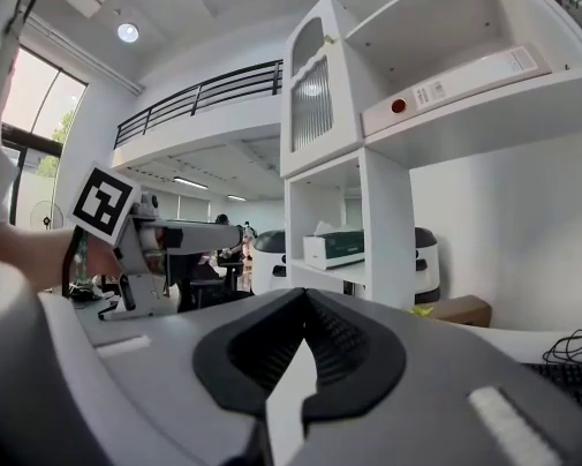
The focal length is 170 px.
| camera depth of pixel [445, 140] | 0.217 m. |
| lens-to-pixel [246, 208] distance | 6.367 m. |
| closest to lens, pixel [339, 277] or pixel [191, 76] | Pixel [339, 277]. |
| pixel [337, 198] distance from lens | 0.617 m. |
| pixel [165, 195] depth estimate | 5.394 m. |
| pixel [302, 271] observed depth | 0.539 m. |
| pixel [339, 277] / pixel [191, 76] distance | 4.457 m. |
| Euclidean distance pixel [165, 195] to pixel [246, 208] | 2.953 m. |
